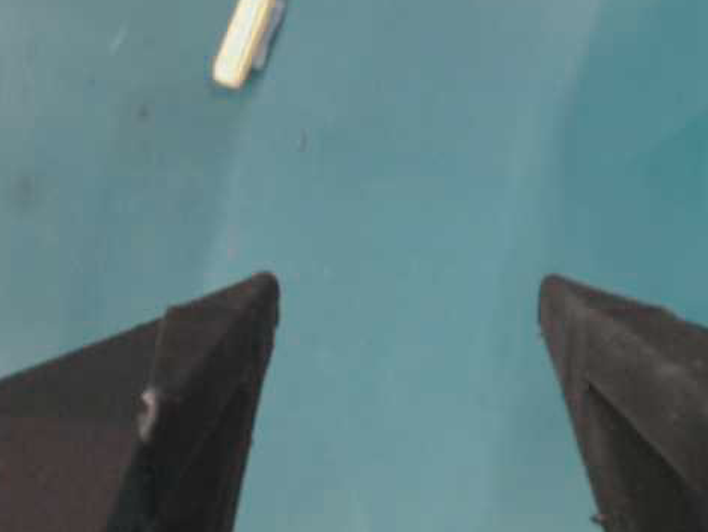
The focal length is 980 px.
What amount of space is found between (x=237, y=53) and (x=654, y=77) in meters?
0.108

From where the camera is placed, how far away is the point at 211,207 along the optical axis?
247 millimetres

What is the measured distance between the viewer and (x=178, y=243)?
24.6cm

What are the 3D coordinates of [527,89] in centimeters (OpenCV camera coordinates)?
(4.5, -4.5, 25.2)

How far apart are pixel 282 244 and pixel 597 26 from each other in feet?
0.326

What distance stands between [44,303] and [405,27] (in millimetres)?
114

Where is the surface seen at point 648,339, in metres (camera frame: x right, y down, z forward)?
(0.035, 0.009, 0.116)

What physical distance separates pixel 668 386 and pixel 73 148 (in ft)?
0.593

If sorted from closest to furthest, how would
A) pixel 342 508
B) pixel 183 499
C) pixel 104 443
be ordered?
1. pixel 104 443
2. pixel 183 499
3. pixel 342 508

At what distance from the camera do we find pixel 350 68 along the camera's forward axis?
0.819 feet

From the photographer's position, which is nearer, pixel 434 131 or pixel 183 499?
pixel 183 499

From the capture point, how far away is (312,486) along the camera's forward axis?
24.5 cm

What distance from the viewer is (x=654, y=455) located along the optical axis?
0.121 m

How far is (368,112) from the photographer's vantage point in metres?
0.249

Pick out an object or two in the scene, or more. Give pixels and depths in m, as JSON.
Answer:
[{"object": "rod", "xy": [247, 33], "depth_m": 0.241}]

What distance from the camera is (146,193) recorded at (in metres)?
0.246

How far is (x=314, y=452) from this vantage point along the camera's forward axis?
24.5 cm

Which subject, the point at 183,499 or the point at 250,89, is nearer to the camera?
the point at 183,499
